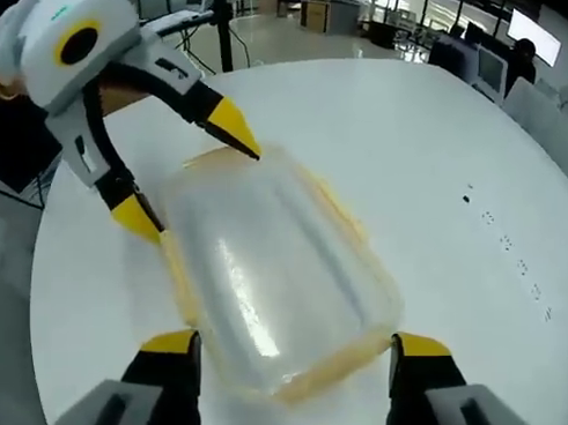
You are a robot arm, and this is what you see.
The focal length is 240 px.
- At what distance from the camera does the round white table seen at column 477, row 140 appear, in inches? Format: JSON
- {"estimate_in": 14}
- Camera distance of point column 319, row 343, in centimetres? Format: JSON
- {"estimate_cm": 15}
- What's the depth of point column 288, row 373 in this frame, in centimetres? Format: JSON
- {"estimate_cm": 14}
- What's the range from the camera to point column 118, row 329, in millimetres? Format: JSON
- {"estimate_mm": 166}
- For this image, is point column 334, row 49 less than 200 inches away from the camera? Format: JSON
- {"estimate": true}
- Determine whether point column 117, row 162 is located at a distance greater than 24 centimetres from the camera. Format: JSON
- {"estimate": false}
